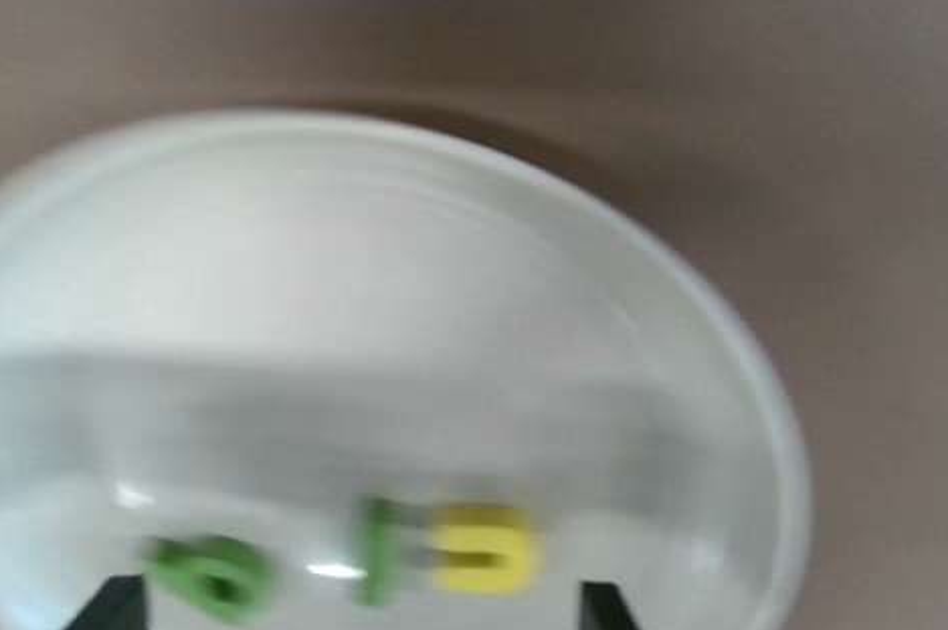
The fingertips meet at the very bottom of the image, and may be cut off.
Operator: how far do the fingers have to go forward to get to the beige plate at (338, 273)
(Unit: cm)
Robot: 1.1 cm
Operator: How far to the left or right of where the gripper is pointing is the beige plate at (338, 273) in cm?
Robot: Left by 0.7 cm
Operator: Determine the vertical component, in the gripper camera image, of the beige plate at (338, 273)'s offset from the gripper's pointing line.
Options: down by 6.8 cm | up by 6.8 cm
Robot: up by 6.8 cm
